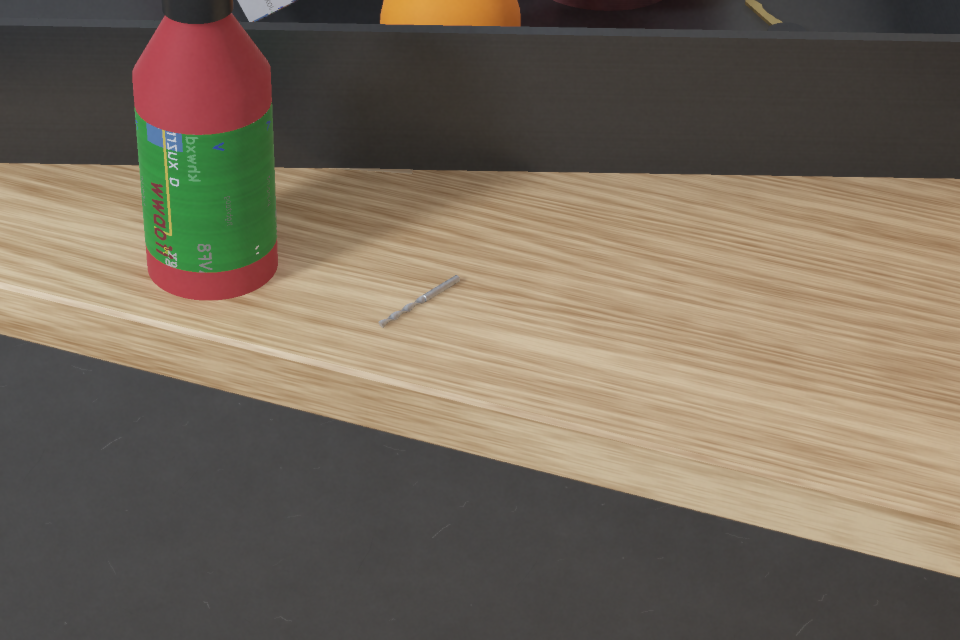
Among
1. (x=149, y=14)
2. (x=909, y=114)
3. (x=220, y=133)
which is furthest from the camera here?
(x=149, y=14)

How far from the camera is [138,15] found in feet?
3.912

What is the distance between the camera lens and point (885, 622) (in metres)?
1.767

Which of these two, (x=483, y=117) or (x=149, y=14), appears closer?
(x=483, y=117)

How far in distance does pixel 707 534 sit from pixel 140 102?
1.019 meters

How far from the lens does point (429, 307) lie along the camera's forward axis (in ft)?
3.192

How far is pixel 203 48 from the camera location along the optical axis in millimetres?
916

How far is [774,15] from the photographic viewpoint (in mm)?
1208

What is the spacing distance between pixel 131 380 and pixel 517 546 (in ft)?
1.371

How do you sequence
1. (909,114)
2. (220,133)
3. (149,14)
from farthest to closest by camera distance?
(149,14), (909,114), (220,133)

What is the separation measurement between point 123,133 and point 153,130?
0.430ft

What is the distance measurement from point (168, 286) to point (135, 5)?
0.919ft

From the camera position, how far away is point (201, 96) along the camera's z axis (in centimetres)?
91.7

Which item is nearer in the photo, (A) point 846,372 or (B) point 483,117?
(A) point 846,372

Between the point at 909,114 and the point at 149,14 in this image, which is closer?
the point at 909,114

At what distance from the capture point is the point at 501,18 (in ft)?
3.574

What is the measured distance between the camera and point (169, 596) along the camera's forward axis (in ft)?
5.824

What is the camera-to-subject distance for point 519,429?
91.6 cm

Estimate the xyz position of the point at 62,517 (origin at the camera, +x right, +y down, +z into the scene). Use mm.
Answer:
(-354, 167, 1854)

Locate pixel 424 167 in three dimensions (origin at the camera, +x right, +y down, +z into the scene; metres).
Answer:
(-0.027, -0.075, 1.069)

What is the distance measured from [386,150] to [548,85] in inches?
3.38

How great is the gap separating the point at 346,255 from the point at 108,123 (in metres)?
0.143

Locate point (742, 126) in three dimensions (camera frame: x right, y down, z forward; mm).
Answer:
(127, -93, 1057)
